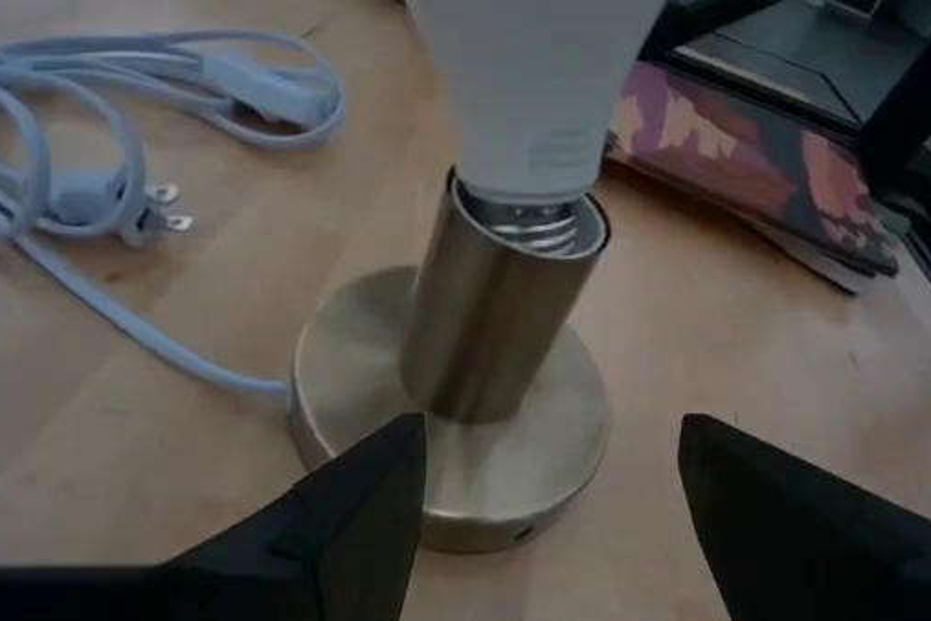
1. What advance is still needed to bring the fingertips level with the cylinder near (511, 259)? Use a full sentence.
The cylinder near (511, 259) lies ahead of the gripper tips, along the gripper axis, by 3.0 centimeters.
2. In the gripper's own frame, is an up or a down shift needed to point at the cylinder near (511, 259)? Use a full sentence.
In the gripper's own frame, the vertical direction toward the cylinder near (511, 259) is up.
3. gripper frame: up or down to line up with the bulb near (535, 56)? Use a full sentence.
To aim directly at the bulb near (535, 56), the end effector must shift, in its own frame, up.
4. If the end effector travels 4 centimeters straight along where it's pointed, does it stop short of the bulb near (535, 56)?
no
